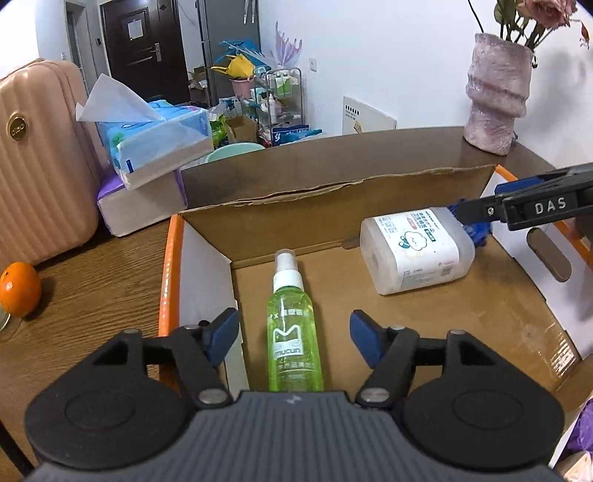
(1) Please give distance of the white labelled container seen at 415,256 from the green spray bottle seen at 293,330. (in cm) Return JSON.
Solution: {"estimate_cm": 10.0}
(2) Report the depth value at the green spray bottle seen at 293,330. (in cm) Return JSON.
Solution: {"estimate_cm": 16.0}
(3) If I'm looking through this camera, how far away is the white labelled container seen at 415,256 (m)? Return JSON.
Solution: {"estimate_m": 0.185}
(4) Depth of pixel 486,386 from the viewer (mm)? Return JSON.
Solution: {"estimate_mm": 53}
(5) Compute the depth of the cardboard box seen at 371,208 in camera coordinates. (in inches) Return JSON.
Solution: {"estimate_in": 9.0}
